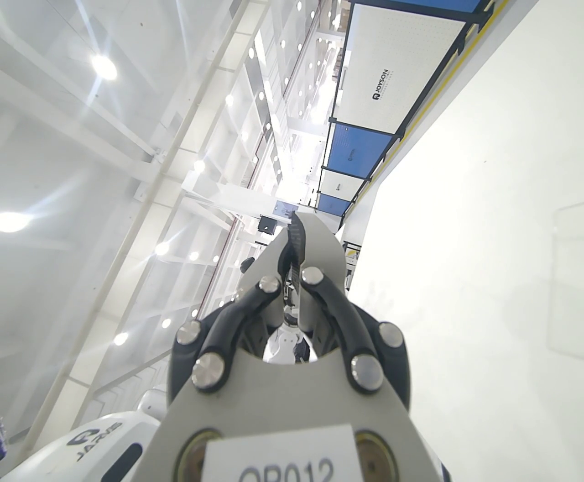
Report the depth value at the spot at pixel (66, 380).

5.27m

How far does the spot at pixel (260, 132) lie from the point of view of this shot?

8.80m

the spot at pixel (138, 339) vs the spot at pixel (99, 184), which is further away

the spot at pixel (138, 339)

